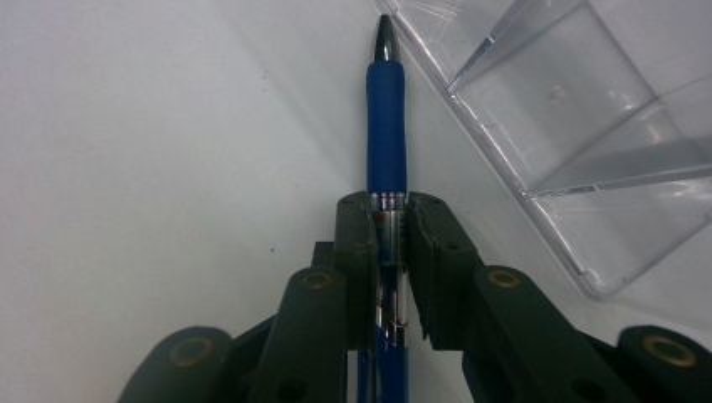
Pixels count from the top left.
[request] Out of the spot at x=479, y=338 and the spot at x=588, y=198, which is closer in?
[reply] spot at x=479, y=338
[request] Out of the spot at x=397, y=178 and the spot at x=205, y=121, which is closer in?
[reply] spot at x=397, y=178
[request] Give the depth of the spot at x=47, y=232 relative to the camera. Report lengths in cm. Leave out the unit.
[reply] 10.8
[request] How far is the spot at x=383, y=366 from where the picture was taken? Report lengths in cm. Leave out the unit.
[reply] 9.0
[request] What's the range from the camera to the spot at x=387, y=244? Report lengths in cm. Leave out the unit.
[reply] 9.0
